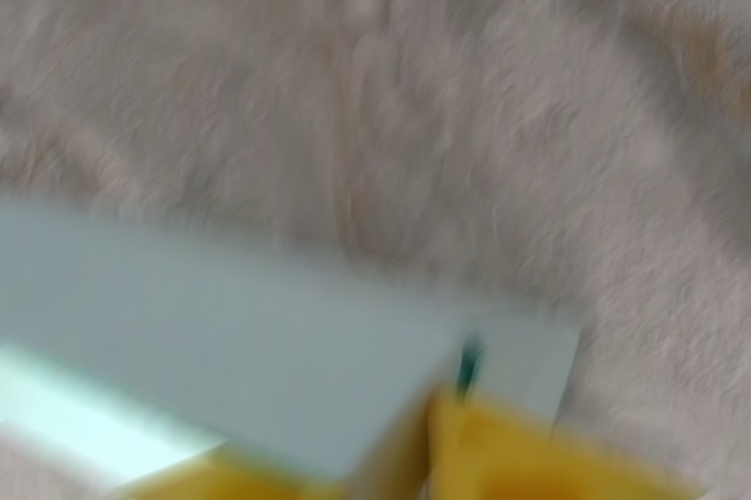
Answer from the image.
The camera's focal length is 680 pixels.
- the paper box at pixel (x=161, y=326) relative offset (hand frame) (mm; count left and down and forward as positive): [32, -14, 7]
